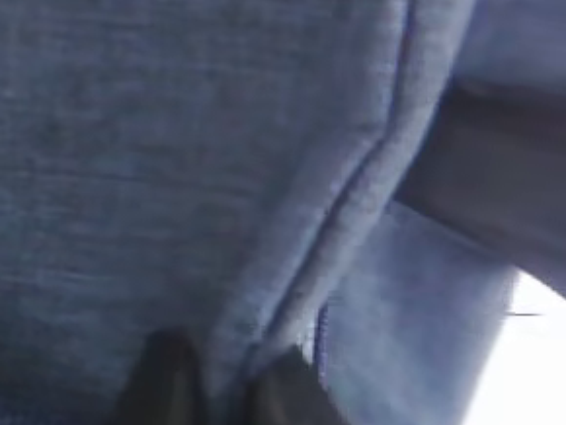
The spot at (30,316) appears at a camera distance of 12.1 centimetres.
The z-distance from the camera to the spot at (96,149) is 11.6 centimetres.
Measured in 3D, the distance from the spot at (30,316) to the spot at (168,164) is 2.7 centimetres.
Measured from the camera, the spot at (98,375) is 12.1 centimetres away.
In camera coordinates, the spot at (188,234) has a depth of 11.6 centimetres.
